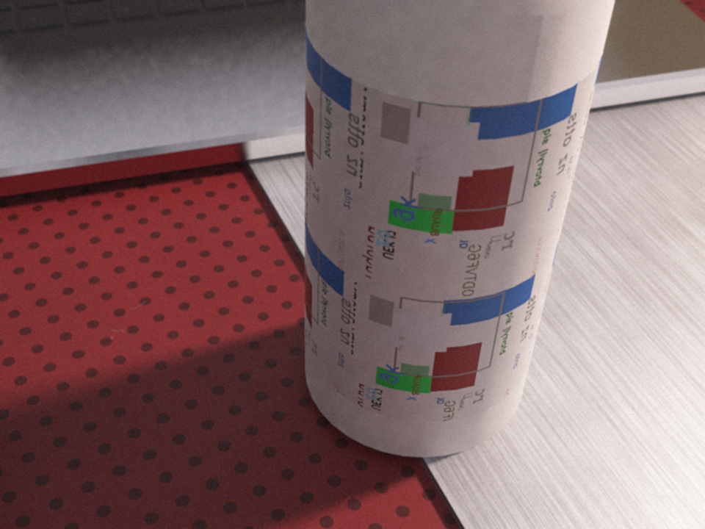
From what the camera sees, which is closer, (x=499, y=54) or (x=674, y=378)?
(x=499, y=54)

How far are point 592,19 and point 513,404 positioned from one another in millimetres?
117

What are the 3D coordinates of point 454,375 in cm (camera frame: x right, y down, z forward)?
(2.5, 2.7, 23.4)

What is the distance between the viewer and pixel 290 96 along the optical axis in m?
0.362

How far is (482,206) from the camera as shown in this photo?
0.653 ft

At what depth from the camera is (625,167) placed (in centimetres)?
35.6

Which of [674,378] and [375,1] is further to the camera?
[674,378]

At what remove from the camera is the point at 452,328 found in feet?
0.731

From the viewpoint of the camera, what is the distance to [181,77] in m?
0.370

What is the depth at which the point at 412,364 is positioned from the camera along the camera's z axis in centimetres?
23.1

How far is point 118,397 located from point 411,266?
106 mm

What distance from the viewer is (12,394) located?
0.270 m

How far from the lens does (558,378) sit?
27.8 centimetres

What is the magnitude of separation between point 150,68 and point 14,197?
0.076m

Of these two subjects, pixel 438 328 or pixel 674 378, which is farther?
pixel 674 378

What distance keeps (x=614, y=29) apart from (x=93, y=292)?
247 mm

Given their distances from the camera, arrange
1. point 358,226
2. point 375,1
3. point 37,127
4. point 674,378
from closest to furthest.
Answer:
point 375,1 < point 358,226 < point 674,378 < point 37,127

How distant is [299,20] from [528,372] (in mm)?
199

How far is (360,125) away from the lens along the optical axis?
19.3 cm

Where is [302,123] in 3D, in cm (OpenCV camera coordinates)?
(-1.8, -5.1, 34.9)

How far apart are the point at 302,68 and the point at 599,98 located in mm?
118

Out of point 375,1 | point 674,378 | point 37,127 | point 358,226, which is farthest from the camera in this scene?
point 37,127

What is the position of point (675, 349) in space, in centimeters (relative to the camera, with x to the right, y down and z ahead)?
(9.7, 2.5, 28.8)
